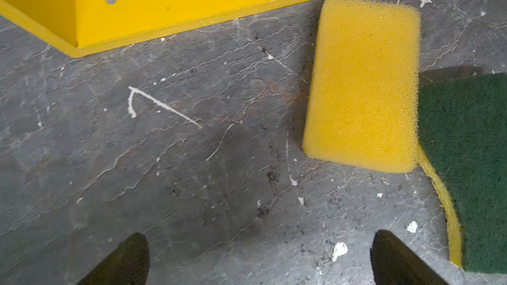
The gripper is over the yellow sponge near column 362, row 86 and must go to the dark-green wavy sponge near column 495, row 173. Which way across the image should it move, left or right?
Right
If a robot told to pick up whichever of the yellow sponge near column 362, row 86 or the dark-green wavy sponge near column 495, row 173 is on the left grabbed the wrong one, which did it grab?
The dark-green wavy sponge
